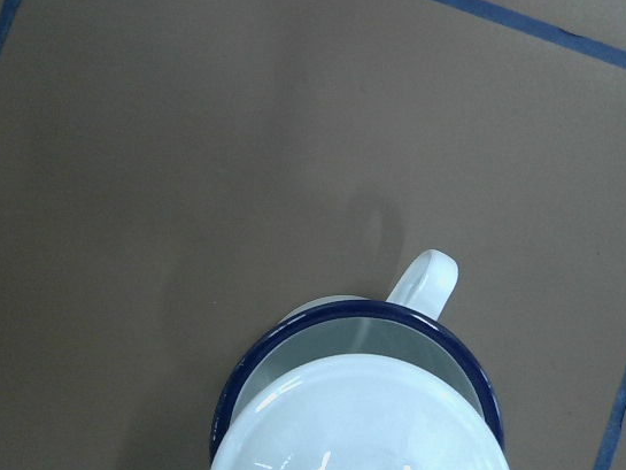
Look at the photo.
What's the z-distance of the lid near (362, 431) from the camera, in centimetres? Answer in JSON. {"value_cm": 16.3}
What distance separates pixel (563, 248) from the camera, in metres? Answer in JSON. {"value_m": 0.299}
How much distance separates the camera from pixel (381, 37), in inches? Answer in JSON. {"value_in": 11.9}
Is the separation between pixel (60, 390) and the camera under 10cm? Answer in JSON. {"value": false}
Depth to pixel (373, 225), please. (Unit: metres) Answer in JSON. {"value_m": 0.299}
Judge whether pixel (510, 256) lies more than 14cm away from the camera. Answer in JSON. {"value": true}
